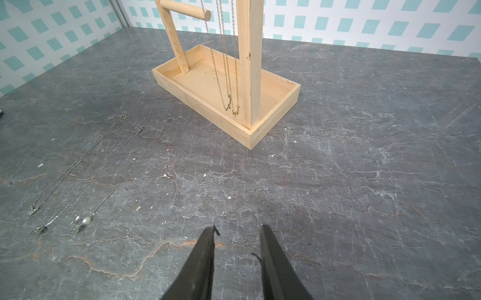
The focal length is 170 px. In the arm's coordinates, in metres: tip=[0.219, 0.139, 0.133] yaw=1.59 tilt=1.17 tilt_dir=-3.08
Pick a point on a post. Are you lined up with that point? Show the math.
Post: at (254, 52)
Where the gripper would land if lowered vertically: (246, 270)
Offset right in the image ≈ 0.019 m
Offset up in the image ≈ 0.180 m
Image right, in the arm's axes = (cos(yaw), sin(yaw)) = (cos(1.59), sin(1.59)) = (-0.019, 1.000)
Image up, in the arm's axes = (-sin(yaw), cos(yaw)) = (-1.000, -0.019)
Move = offset right × image right + offset up × image up = 0.019 × (-0.019, 1.000) + 0.180 × (-1.000, -0.019) = (-0.180, 0.016) m
Target = tip + move = (0.219, 0.139) + (-0.180, 0.016) = (0.039, 0.155) m
Length of the move = √((-0.180)² + 0.016²) = 0.181 m
Lined up (within 0.02 m)? 0.181 ≥ 0.02, so no
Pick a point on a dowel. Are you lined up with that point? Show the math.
Dowel: at (193, 13)
Where the gripper would land if lowered vertically: (246, 270)
Offset right in the image ≈ -0.079 m
Offset up in the image ≈ 0.329 m
Image right, in the arm's axes = (cos(yaw), sin(yaw)) = (cos(1.59), sin(1.59)) = (-0.019, 1.000)
Image up, in the arm's axes = (-sin(yaw), cos(yaw)) = (-1.000, -0.019)
Move = offset right × image right + offset up × image up = -0.079 × (-0.019, 1.000) + 0.329 × (-1.000, -0.019) = (-0.327, -0.085) m
Target = tip + move = (0.219, 0.139) + (-0.327, -0.085) = (-0.108, 0.054) m
Length of the move = √((-0.327)² + (-0.085)²) = 0.338 m
Lined up (within 0.02 m)? 0.338 ≥ 0.02, so no
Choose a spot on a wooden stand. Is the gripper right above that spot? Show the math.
Wooden stand: at (186, 75)
Where the gripper would land if lowered vertically: (246, 270)
Offset right in the image ≈ -0.147 m
Offset up in the image ≈ 0.389 m
Image right, in the arm's axes = (cos(yaw), sin(yaw)) = (cos(1.59), sin(1.59)) = (-0.019, 1.000)
Image up, in the arm's axes = (-sin(yaw), cos(yaw)) = (-1.000, -0.019)
Move = offset right × image right + offset up × image up = -0.147 × (-0.019, 1.000) + 0.389 × (-1.000, -0.019) = (-0.386, -0.154) m
Target = tip + move = (0.219, 0.139) + (-0.386, -0.154) = (-0.167, -0.015) m
Length of the move = √((-0.386)² + (-0.154)²) = 0.416 m
Lined up (within 0.02 m)? 0.416 ≥ 0.02, so no
